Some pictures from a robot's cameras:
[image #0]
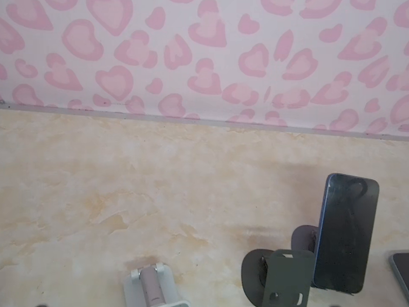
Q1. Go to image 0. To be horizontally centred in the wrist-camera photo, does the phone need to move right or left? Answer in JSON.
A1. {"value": "left"}

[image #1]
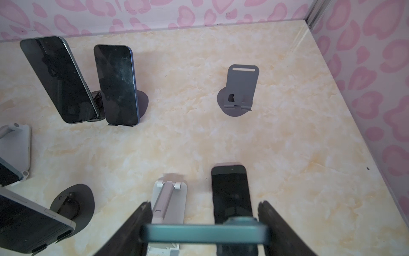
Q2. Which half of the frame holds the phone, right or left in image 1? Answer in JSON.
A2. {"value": "left"}

